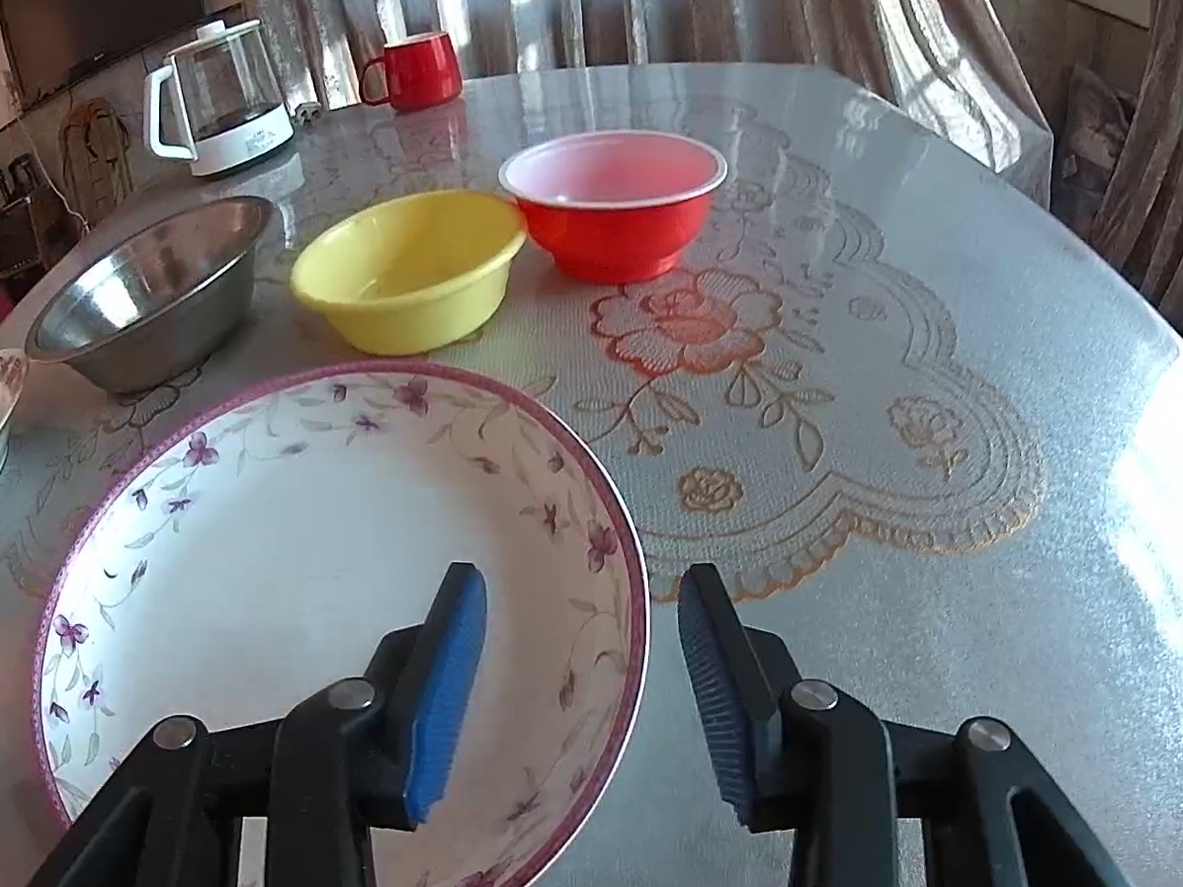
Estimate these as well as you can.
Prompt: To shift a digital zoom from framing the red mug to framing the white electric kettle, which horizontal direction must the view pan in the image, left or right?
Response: Left.

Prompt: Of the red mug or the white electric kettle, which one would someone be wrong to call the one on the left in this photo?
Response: The red mug.

